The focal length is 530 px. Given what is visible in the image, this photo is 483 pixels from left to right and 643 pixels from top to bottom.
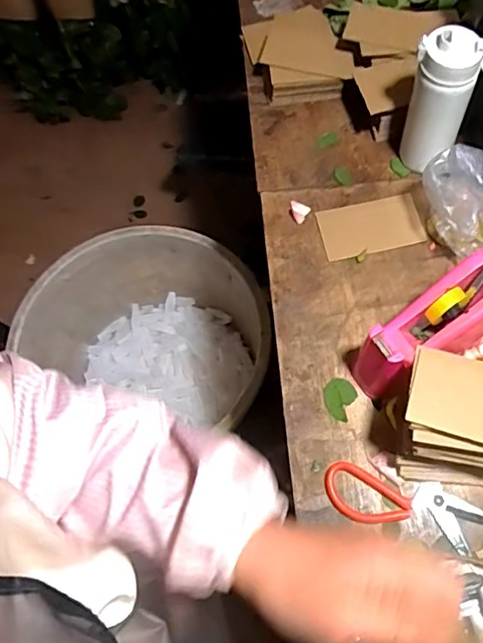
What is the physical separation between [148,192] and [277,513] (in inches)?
62.48

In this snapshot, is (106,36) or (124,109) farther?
(124,109)

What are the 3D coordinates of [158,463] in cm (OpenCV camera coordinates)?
(-5.3, 9.5, 36.8)

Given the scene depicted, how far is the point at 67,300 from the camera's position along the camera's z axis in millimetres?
1402

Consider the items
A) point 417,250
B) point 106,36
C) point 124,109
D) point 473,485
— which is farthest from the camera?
point 124,109

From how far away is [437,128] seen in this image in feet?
2.206

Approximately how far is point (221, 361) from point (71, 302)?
39.5 centimetres

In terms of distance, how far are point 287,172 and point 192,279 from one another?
64.9 cm

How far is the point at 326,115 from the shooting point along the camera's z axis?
79.8 centimetres

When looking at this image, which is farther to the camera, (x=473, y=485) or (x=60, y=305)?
(x=60, y=305)

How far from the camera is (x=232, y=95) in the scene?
1.366 meters

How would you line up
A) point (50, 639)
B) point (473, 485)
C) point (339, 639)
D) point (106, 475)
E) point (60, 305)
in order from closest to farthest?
point (50, 639) → point (339, 639) → point (106, 475) → point (473, 485) → point (60, 305)

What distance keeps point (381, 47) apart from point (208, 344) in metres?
0.841

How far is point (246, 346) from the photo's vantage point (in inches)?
55.74

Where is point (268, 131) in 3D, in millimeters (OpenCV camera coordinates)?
(46, -281, 800)

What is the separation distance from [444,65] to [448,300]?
0.909 ft

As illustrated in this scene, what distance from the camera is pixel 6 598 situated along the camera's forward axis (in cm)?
25.4

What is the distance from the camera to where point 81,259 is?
130.2cm

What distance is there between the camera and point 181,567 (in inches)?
12.81

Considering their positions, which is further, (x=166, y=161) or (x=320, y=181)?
(x=166, y=161)

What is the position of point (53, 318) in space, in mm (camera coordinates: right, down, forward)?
(-457, -6, 1429)

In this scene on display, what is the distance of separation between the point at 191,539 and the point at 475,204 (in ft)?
1.699

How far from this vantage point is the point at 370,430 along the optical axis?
2.005ft
